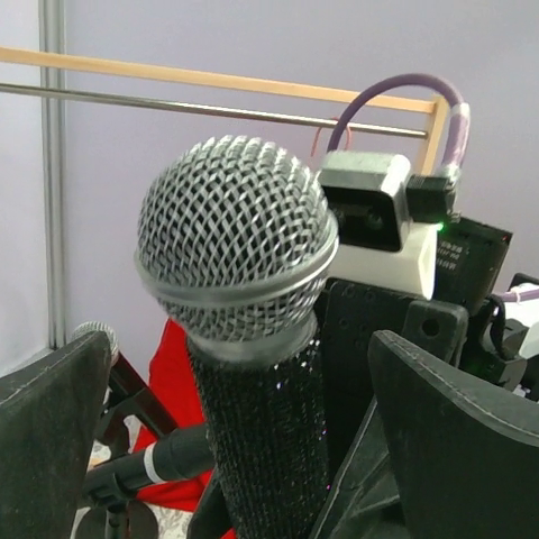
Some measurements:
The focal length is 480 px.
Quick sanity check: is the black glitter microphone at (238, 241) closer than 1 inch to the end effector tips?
no
